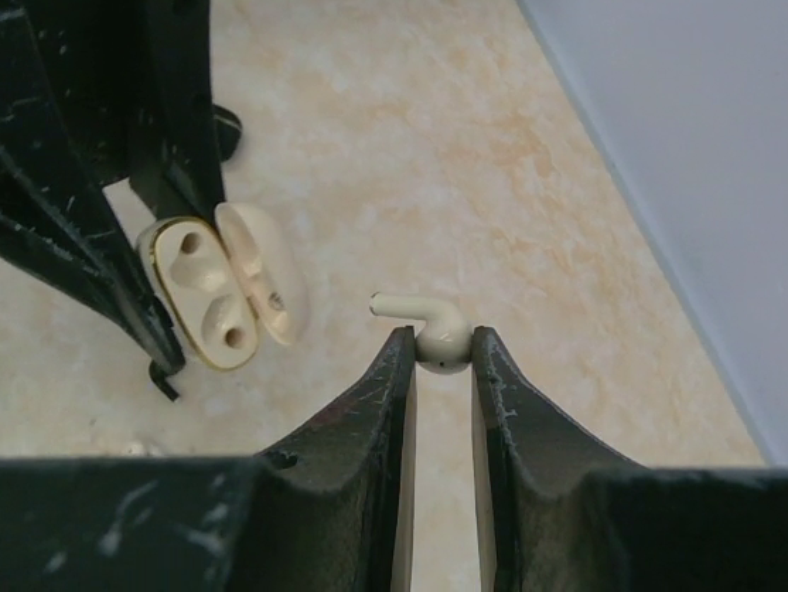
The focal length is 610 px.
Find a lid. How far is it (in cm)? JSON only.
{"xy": [270, 279], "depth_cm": 19.9}
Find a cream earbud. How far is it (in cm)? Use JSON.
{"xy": [444, 336], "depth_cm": 14.9}
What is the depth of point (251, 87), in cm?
50.6
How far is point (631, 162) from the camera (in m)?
0.68
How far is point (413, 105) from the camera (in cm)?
57.8
